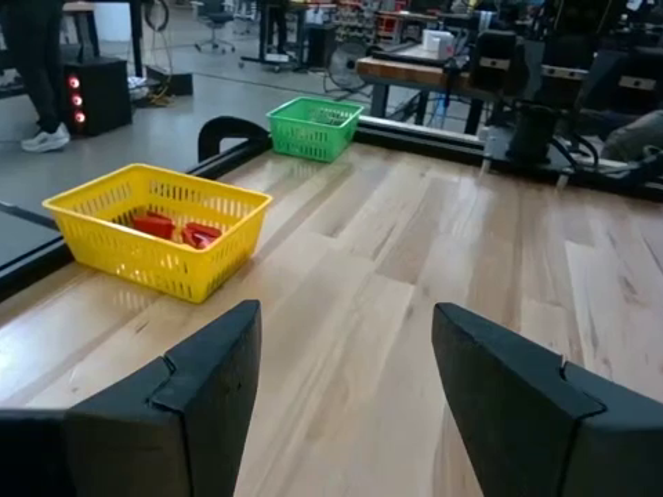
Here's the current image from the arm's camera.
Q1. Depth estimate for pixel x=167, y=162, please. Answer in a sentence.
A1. Looking through the camera, pixel x=167, y=162 is about 9.3 ft away.

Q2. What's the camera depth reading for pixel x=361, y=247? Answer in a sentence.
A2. The scene depth at pixel x=361, y=247 is 1.5 ft.

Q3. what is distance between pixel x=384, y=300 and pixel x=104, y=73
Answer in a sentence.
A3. The straight-line distance between pixel x=384, y=300 and pixel x=104, y=73 is 11.7 ft.

